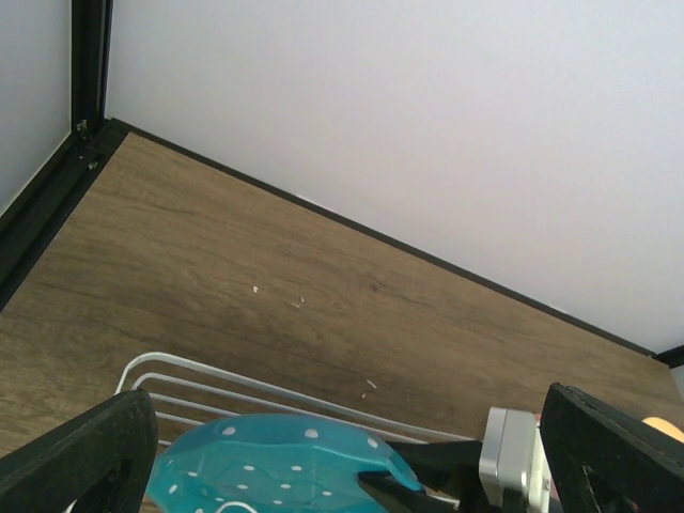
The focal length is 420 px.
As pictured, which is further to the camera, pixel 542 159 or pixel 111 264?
pixel 542 159

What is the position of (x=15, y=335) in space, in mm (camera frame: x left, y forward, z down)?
(291, 364, 66)

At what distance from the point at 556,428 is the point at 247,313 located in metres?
0.43

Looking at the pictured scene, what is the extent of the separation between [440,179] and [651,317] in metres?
0.57

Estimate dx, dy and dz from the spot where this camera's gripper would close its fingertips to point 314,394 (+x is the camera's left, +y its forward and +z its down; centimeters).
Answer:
(3.6, 37.5, 11.7)

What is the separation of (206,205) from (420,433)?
0.39 m

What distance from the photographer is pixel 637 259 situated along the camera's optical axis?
700mm

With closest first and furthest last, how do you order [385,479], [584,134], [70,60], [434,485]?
[385,479] < [434,485] < [70,60] < [584,134]

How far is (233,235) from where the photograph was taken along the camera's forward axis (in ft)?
1.75

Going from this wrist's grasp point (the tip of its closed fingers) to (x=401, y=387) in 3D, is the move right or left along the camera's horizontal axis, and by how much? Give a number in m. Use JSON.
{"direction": "right", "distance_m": 0.069}

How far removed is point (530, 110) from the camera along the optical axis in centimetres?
51.0

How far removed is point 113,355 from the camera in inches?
15.48

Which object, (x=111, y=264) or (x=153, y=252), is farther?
(x=153, y=252)

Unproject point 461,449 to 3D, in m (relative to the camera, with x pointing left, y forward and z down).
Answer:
(-0.077, 0.278, 0.127)

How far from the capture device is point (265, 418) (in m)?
0.26

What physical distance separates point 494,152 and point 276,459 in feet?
1.54

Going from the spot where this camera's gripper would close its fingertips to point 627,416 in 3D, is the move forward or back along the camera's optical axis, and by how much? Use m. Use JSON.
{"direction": "back", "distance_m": 0.021}

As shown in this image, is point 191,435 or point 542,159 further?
point 542,159

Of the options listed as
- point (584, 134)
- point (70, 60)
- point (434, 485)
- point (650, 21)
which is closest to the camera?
point (434, 485)

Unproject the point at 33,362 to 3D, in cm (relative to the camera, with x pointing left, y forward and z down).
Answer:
(27.2, 35.9, 8.9)

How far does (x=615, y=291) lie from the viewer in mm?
770

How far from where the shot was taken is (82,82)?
0.50 m

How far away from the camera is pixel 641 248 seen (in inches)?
26.73

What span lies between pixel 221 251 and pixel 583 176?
498 millimetres

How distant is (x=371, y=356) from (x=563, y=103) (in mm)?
389

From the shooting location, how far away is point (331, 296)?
1.827 feet

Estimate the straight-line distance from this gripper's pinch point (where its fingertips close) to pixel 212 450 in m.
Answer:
0.19
